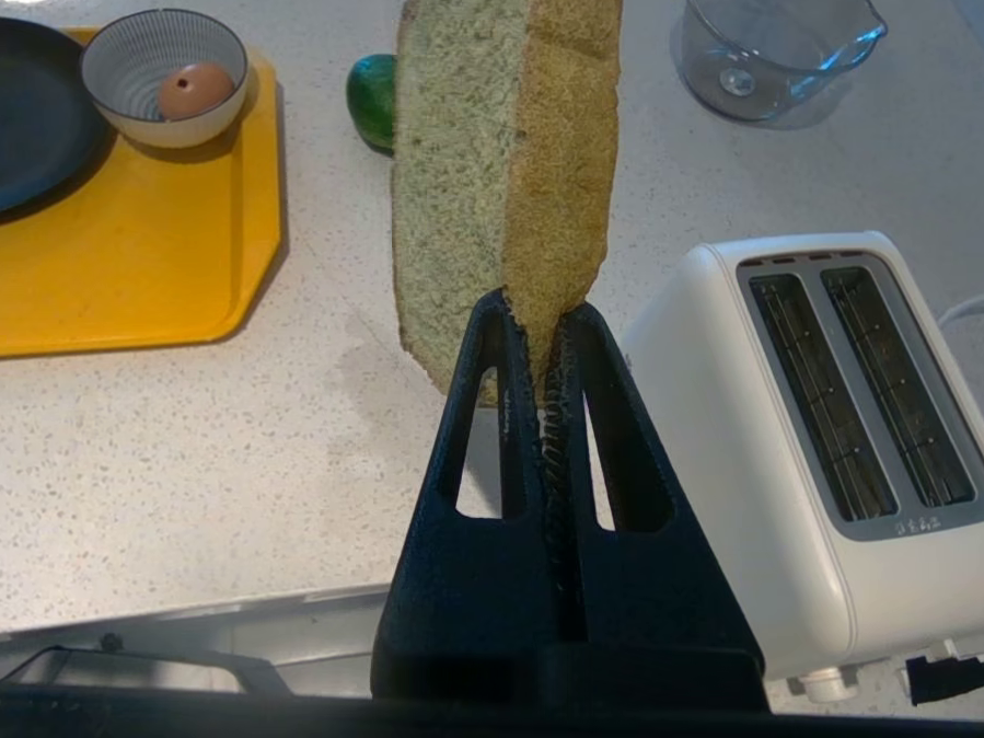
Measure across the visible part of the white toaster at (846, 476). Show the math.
Physical size ~ 21.2 cm
Endpoints: (743, 241), (922, 647)
Apparent size = sqrt((922 - 743)**2 + (647 - 241)**2) = 444 px
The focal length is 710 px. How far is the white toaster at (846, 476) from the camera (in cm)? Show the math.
Distance from the camera = focal length * physical size / apparent size = 710 * 21.2 / 444 = 33.9 cm
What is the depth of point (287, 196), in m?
0.563
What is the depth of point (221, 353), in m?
0.497
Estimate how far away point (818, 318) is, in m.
0.372
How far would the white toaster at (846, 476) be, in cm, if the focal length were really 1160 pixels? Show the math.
Distance from the camera = focal length * physical size / apparent size = 1160 * 21.2 / 444 = 55.4 cm
